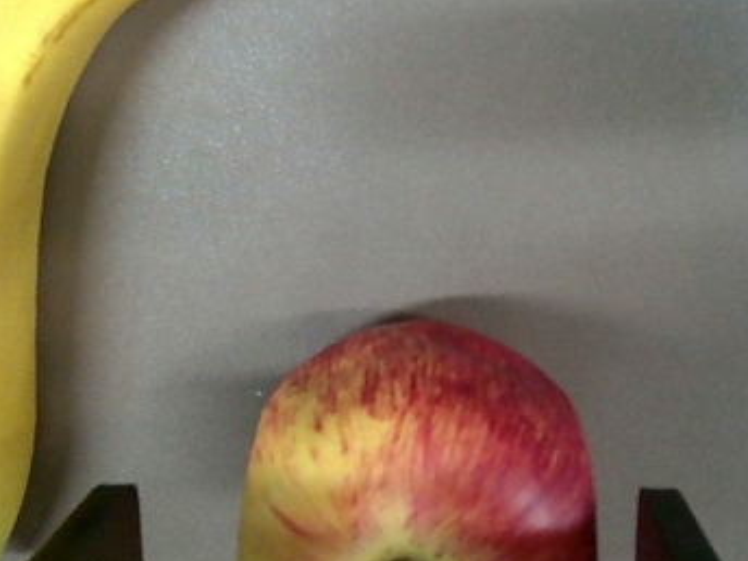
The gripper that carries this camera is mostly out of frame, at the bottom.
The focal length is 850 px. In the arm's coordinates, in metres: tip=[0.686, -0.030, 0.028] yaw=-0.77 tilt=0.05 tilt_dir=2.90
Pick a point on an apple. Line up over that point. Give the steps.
Apple: at (418, 538)
Going straight down, the gripper lands at: (389, 534)
Offset right in the picture ≈ 0.008 m
Offset up in the picture ≈ 0.016 m
Picture right, in the arm's axes = (cos(yaw), sin(yaw)) = (cos(-0.77), sin(-0.77)) = (0.718, -0.696)
Picture up, in the arm's axes = (-sin(yaw), cos(yaw)) = (0.696, 0.718)
Move = offset right × picture right + offset up × picture up = 0.008 × (0.718, -0.696) + 0.016 × (0.696, 0.718) = (0.017, 0.006) m
Goal = tip + move = (0.686, -0.030) + (0.017, 0.006) = (0.703, -0.024) m
Distance to move = √(0.017² + 0.006²) = 0.018 m
Lined up before the move (within 0.02 m)? 0.018 < 0.02, so yes
